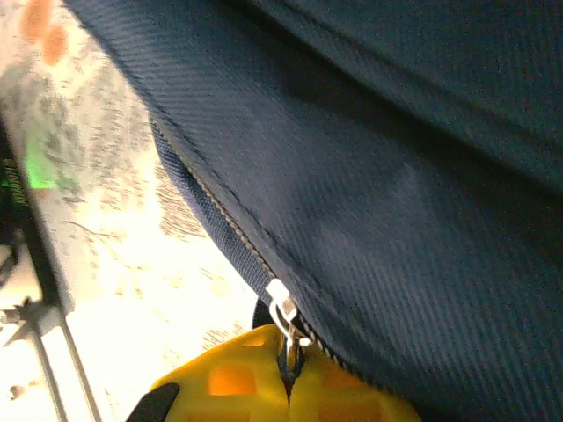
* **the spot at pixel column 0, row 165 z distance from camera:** 25.0 cm
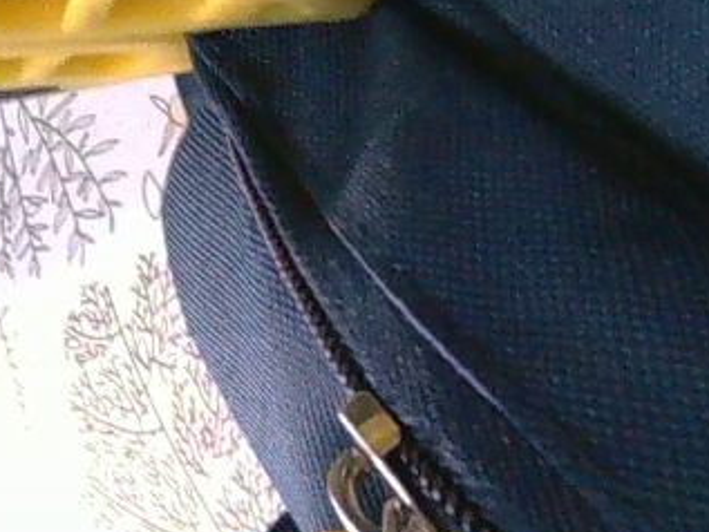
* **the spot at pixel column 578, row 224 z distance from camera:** 8.9 cm
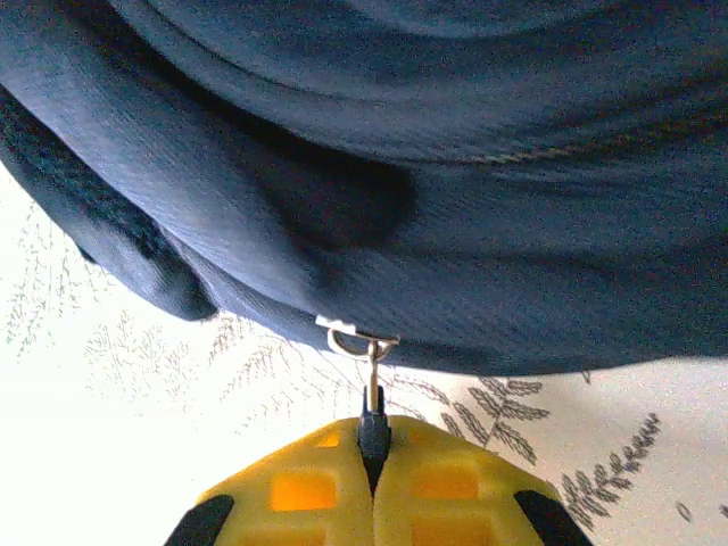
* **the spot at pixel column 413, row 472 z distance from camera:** 6.9 cm
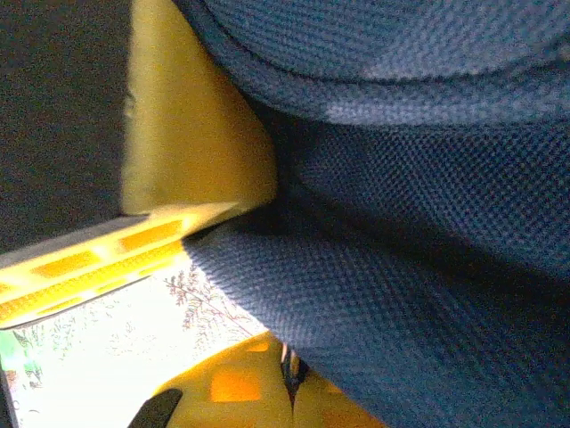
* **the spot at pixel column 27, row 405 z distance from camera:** 21.4 cm
